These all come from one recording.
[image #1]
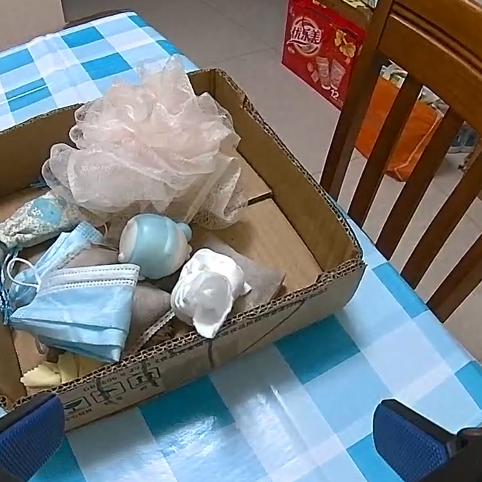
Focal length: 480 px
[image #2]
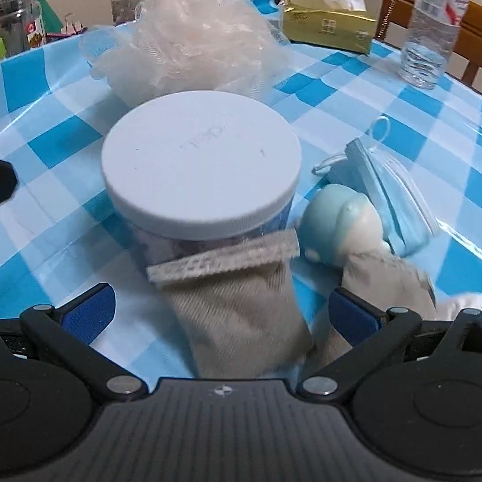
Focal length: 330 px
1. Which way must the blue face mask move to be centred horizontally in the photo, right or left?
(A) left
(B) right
(A)
